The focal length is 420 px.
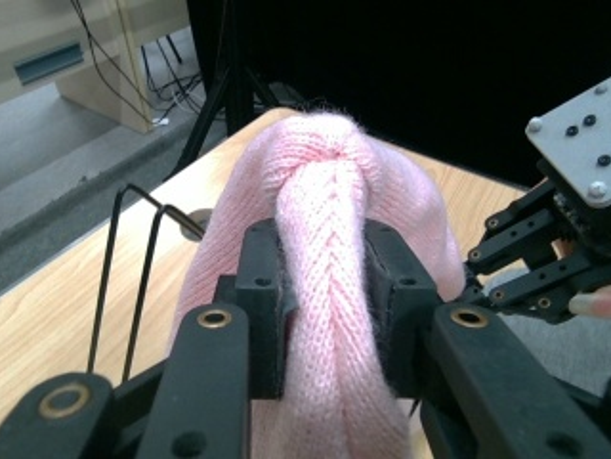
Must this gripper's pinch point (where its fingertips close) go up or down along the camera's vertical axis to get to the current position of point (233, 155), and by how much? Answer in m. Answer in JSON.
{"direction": "up", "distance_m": 0.099}

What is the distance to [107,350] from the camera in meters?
0.32

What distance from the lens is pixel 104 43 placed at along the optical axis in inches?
50.98

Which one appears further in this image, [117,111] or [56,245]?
[117,111]

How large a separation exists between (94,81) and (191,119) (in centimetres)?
39.1

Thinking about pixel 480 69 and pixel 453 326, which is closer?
pixel 453 326

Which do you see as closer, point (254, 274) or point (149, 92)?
point (254, 274)

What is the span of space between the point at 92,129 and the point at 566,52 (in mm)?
1551

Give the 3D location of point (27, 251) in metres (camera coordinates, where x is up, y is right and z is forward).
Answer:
(-0.063, -0.798, 1.128)

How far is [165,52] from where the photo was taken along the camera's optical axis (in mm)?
2073

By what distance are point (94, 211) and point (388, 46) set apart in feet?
3.29

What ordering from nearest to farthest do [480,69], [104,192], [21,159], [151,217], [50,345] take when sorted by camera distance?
1. [50,345]
2. [151,217]
3. [480,69]
4. [104,192]
5. [21,159]

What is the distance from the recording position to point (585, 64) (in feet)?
3.09

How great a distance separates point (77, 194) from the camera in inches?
51.54

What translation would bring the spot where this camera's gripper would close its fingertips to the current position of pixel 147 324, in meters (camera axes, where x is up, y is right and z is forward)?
(-0.072, -0.134, 0.224)

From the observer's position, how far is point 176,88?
1.83 m

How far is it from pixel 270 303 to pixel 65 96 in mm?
2056

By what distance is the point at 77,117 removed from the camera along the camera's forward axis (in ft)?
5.37

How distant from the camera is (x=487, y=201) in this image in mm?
473

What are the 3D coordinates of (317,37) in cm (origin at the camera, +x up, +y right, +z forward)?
(58.1, 3.6, 125.6)

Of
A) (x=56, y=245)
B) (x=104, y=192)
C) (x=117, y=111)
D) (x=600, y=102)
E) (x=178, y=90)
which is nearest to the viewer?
(x=600, y=102)

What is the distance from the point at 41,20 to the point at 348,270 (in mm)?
1395

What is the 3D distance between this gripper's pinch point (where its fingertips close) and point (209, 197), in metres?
0.36

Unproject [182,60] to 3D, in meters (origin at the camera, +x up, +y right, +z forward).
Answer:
(0.853, -0.622, 2.043)

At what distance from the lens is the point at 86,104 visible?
1678mm

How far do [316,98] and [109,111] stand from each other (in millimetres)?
849

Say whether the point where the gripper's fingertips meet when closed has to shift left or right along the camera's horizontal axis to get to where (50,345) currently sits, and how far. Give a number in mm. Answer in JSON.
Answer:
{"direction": "left", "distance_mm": 207}
